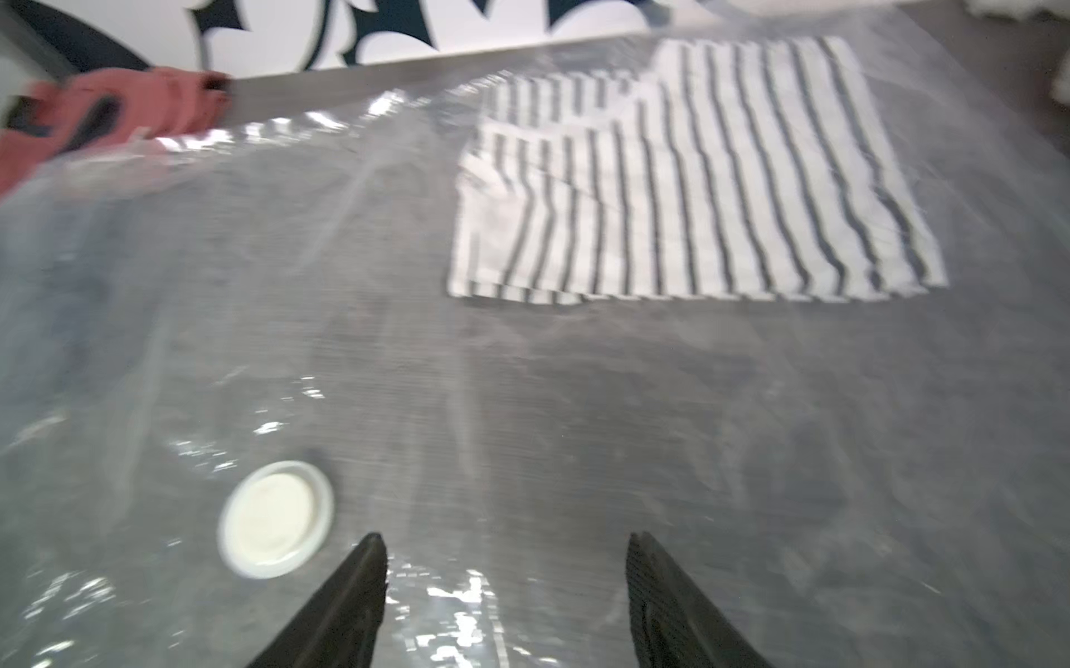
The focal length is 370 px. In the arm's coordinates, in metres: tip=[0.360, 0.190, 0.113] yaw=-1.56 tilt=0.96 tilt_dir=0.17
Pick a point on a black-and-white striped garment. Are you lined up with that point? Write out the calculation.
Black-and-white striped garment: at (708, 177)
Going straight down, the gripper lands at: (564, 549)
Offset right in the picture ≈ 0.103 m
Offset up in the picture ≈ 0.199 m
Picture right, in the arm's axes = (cos(yaw), sin(yaw)) = (cos(-1.56), sin(-1.56)) = (0.011, -1.000)
Picture up, in the arm's axes = (-sin(yaw), cos(yaw)) = (1.000, 0.011)
Move = offset right × picture right + offset up × picture up = 0.103 × (0.011, -1.000) + 0.199 × (1.000, 0.011) = (0.200, -0.101) m
Goal = tip + move = (0.360, 0.190) + (0.200, -0.101) = (0.560, 0.089) m
Length of the move = √(0.200² + (-0.101)²) = 0.224 m
Lined up (within 0.02 m)? 0.224 ≥ 0.02, so no
